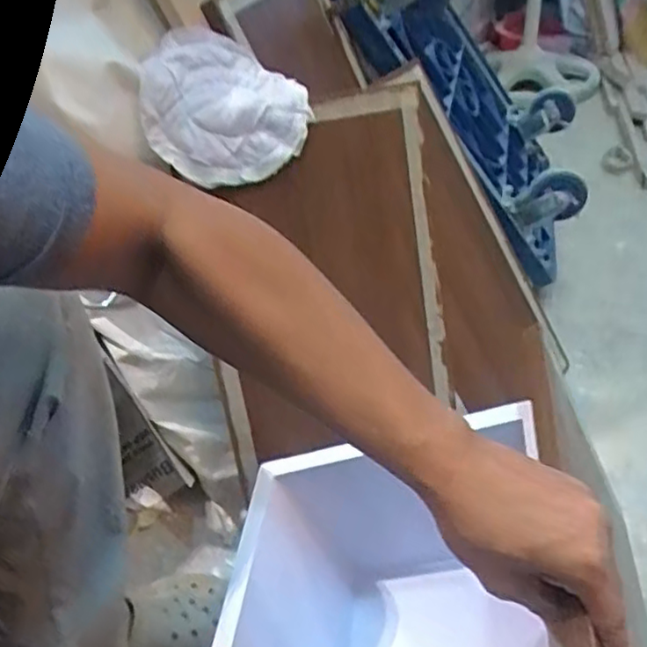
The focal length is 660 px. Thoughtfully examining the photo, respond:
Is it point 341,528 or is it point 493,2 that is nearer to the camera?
point 341,528

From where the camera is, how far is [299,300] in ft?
1.26

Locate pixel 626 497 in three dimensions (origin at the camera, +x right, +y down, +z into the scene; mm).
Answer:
(406, 233, 887)

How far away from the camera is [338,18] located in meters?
0.93

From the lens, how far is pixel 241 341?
400mm

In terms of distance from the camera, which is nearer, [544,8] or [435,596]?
[435,596]

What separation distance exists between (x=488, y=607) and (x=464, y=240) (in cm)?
56.6

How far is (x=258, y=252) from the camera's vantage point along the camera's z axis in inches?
15.12

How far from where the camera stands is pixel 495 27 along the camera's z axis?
2.39 m

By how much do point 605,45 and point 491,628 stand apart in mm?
1952

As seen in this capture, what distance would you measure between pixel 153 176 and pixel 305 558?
502 millimetres

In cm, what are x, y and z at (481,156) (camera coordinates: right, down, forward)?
(28.6, -30.2, 120.1)

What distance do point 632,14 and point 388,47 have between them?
1.20 meters

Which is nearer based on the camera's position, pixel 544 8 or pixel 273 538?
pixel 273 538

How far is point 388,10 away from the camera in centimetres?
100.0

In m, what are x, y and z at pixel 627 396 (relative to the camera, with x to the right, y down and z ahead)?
(0.494, 0.118, 1.076)

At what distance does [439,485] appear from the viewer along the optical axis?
1.287 feet

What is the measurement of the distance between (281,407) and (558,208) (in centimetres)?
66.2

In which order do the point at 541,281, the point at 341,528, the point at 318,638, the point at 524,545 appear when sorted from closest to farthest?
the point at 524,545 < the point at 318,638 < the point at 341,528 < the point at 541,281

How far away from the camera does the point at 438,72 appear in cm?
117.9

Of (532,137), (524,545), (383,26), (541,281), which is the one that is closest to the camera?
(524,545)

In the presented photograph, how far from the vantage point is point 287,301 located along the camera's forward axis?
1.255ft

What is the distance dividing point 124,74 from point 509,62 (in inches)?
61.69
